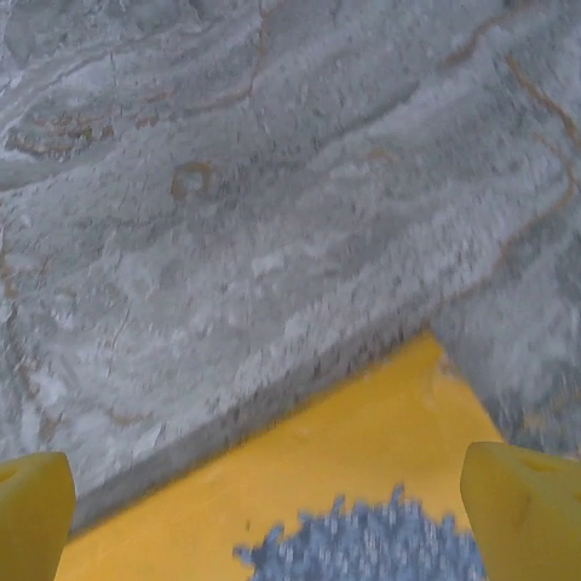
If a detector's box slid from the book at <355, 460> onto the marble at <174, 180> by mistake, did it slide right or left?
left
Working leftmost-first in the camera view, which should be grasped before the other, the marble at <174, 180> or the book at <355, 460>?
the marble
